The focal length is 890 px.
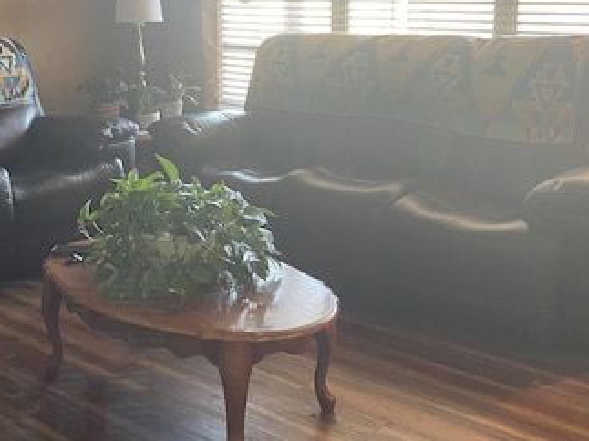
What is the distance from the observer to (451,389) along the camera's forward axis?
309 cm

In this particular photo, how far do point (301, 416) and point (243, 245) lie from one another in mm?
594

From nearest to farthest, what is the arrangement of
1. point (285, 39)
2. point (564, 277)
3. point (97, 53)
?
point (564, 277), point (285, 39), point (97, 53)

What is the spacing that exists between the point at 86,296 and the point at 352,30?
9.05ft

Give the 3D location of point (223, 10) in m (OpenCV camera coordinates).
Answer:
(-0.44, -1.30, 5.45)

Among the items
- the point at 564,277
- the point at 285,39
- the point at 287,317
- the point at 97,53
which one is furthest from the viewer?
the point at 97,53

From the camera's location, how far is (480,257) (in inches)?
132

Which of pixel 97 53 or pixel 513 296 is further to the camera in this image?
pixel 97 53

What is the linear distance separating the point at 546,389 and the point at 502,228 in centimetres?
58

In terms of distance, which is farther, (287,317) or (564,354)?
(564,354)

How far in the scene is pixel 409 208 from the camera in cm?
356

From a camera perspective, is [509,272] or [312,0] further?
[312,0]

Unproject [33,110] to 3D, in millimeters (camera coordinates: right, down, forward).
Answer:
(-1363, -576, 4532)

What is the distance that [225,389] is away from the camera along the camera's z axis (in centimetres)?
251

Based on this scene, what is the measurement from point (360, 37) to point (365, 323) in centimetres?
148

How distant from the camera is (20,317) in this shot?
3572 mm

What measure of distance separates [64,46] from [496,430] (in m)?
3.49

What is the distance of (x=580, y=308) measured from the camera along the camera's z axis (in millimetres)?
3234

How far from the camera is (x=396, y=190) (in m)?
3.70

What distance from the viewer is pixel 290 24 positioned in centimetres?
518

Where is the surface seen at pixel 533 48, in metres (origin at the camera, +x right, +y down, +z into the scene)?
(0.99, -0.72, 3.83)

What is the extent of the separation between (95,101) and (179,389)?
2.49m

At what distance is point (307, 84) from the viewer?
4.38 m
